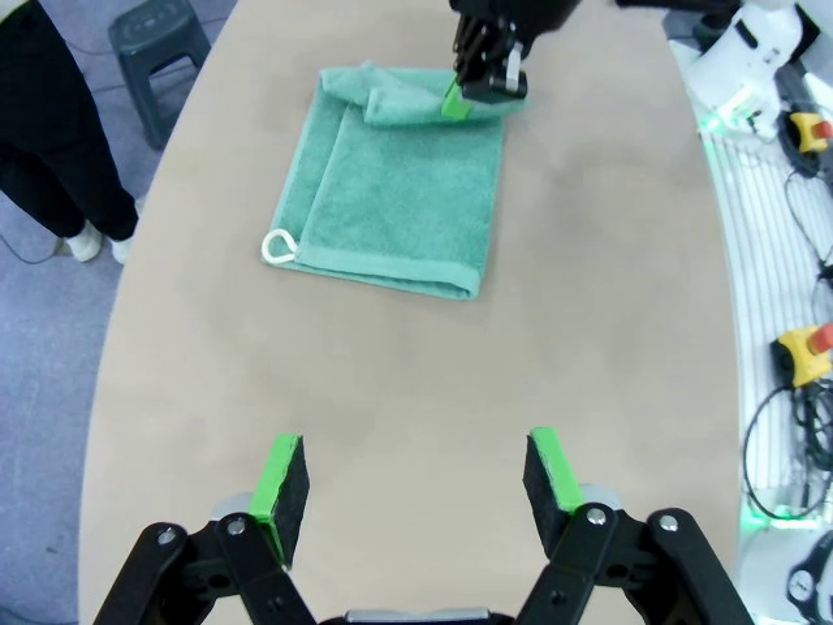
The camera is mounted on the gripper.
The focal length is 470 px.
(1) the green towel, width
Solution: 18.9 centimetres
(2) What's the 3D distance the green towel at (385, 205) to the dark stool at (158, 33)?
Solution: 119.5 centimetres
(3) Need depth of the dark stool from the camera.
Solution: 103.4 centimetres
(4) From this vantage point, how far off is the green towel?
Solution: 40.6 centimetres
